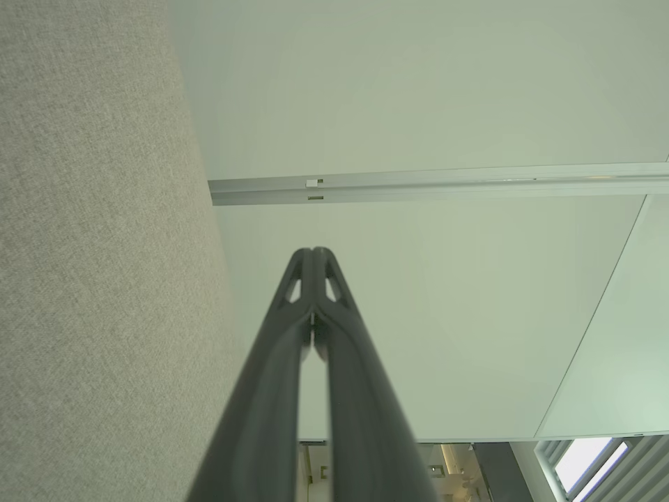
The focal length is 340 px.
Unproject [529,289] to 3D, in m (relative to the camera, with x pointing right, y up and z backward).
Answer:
(0.467, -0.091, -0.846)

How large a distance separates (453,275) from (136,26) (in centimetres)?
76.7

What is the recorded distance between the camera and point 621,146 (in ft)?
2.159

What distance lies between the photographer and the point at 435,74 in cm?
59.3

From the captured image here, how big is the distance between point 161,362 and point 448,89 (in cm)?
61.4

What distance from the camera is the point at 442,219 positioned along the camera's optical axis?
750 mm

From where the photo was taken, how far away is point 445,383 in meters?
1.032

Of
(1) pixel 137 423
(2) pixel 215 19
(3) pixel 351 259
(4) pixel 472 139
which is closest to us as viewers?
(1) pixel 137 423

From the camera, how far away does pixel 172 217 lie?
293 millimetres

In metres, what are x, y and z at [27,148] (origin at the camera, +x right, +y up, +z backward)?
(-0.145, 0.048, -0.144)

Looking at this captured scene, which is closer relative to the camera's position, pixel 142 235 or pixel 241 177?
pixel 142 235

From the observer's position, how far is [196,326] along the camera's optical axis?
34.1 cm

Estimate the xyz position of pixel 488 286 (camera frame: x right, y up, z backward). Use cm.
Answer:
(37.0, -8.2, -84.4)

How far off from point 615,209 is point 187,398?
0.862 meters

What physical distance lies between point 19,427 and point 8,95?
0.152m

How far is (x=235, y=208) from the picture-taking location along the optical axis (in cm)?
76.3

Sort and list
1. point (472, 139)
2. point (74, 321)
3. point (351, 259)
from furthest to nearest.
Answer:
point (351, 259), point (472, 139), point (74, 321)

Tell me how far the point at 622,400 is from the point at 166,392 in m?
1.297

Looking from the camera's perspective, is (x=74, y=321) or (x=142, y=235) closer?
(x=74, y=321)

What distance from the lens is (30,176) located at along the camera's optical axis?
14.5cm

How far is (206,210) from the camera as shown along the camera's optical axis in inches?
15.55

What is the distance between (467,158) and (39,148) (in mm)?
673

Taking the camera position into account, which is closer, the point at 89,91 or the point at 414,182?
the point at 89,91
